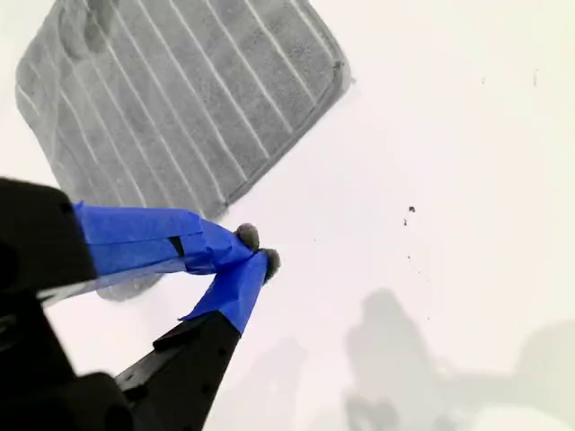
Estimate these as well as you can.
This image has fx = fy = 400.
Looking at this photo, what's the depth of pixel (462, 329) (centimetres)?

22.1 cm

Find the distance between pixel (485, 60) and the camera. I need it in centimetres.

21.6 cm

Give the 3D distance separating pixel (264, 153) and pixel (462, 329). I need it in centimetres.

16.6 cm

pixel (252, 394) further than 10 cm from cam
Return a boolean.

true

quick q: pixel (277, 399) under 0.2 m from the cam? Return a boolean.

false

